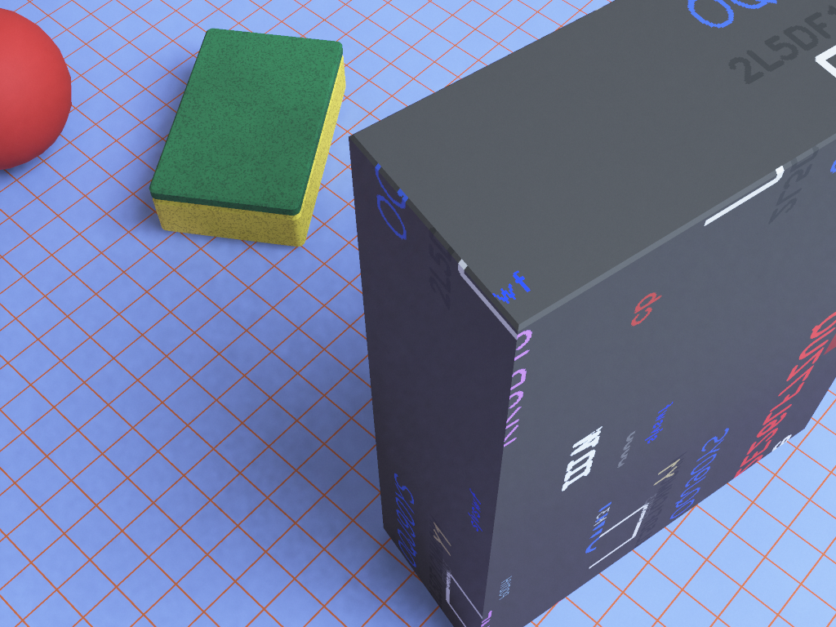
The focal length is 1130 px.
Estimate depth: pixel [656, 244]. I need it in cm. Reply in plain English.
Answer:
Looks like 22.0cm.
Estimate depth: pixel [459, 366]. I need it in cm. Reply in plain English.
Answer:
Looks like 24.9cm.
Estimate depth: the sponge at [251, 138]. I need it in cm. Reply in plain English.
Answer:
Looks like 48.4cm.
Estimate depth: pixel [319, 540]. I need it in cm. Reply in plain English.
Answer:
Looks like 41.6cm.
